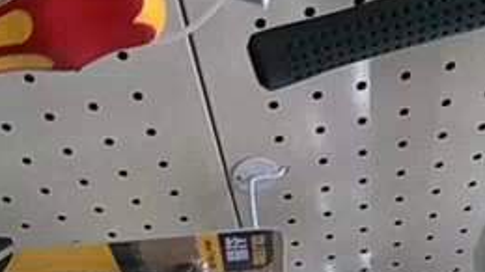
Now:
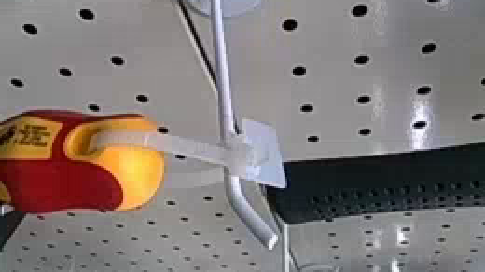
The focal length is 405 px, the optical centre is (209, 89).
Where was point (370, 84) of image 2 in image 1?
hidden
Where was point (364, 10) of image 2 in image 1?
out of view
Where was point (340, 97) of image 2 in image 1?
hidden
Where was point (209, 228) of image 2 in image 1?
hidden
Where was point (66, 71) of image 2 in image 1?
hidden
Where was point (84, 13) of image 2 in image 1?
out of view
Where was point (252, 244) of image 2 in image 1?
hidden
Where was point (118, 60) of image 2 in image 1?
hidden
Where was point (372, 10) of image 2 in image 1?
out of view
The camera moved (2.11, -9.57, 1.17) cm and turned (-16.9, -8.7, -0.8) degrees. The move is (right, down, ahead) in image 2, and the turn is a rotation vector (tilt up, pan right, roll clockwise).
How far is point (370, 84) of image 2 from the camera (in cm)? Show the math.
Match in image 1: hidden, so can't triangulate
Estimated depth ≈ 20.1 cm
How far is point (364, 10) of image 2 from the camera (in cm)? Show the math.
Match in image 1: out of view, so can't triangulate
Estimated depth ≈ 16.8 cm
